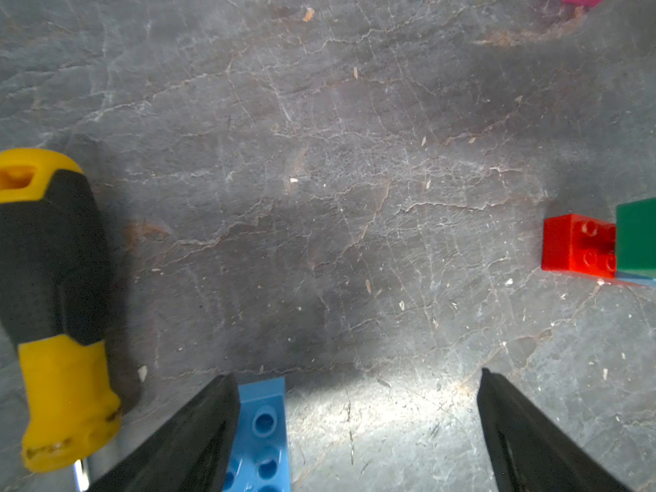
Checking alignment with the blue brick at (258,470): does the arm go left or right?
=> left
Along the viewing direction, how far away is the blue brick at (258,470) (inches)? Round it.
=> 4 inches
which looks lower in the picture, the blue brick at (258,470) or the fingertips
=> the blue brick at (258,470)
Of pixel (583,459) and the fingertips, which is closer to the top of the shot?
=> the fingertips
